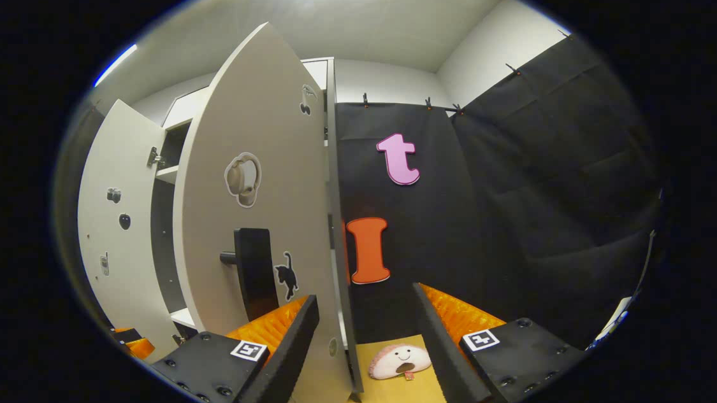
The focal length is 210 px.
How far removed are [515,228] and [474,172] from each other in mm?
373

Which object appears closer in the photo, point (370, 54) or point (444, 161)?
point (444, 161)

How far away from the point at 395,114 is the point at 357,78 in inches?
38.57

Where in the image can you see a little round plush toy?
[399,360]

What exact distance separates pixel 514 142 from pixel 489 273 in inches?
26.95

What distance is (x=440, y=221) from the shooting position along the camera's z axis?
871mm

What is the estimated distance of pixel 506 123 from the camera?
65.4 centimetres

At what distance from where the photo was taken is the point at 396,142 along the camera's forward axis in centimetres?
95.1

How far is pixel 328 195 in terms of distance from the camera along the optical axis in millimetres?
344

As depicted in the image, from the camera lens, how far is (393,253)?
0.86 metres

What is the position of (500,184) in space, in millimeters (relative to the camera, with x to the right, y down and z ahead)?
(634, -88, 749)

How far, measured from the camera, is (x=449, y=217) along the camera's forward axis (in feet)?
2.86

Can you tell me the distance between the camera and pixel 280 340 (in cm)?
7.3

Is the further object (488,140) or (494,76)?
(494,76)

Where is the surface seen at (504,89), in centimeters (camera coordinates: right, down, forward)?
(64.8, -57.0, 59.3)

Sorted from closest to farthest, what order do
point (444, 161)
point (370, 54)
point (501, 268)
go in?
point (501, 268) < point (444, 161) < point (370, 54)

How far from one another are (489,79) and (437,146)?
41.77 inches

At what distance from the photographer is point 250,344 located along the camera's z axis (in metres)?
0.06
